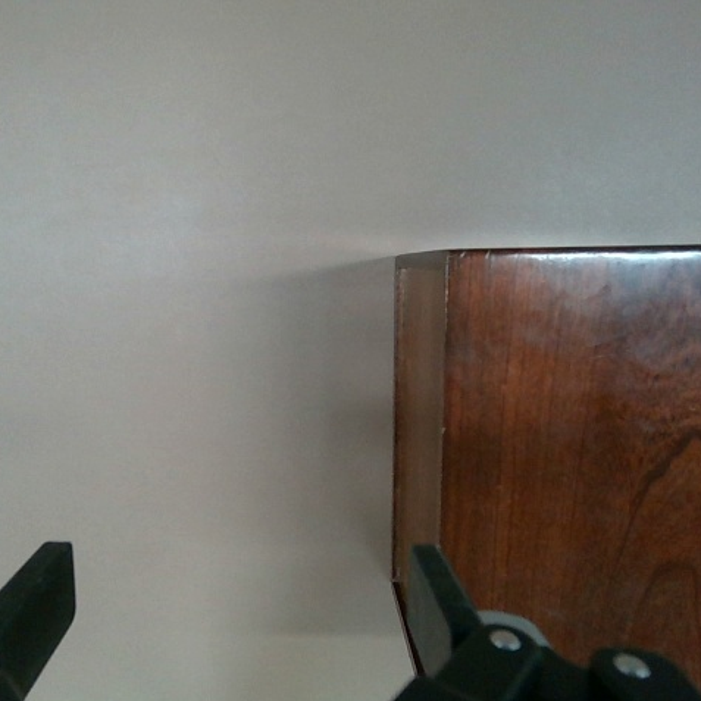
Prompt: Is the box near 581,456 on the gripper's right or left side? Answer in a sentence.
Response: The box near 581,456 lies to the gripper's right.

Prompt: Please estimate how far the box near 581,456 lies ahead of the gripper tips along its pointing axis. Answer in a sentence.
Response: Moving straight along its axis, the tool tip reaches the level of the box near 581,456 after 7.8 in.

